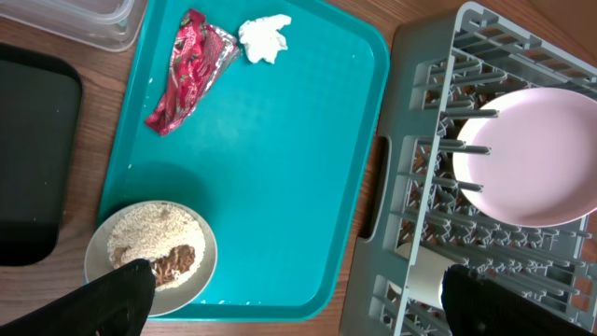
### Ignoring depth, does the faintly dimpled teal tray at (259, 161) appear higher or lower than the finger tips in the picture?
higher

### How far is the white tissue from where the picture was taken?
33.8 centimeters

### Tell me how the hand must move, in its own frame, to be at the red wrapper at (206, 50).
9.8 centimeters left / 4.4 centimeters up / 27.1 centimeters forward

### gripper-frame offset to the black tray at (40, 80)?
24.5 centimeters left / 2.2 centimeters up / 22.0 centimeters forward

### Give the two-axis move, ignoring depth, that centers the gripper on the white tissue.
4.1 centimeters left / 5.2 centimeters up

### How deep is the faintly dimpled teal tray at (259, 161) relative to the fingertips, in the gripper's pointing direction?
27.4 centimeters

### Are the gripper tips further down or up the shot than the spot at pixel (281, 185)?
down

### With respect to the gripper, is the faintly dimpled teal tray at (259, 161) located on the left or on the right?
left

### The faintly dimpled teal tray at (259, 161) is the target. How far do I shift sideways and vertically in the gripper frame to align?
5.0 centimeters left / 8.7 centimeters down

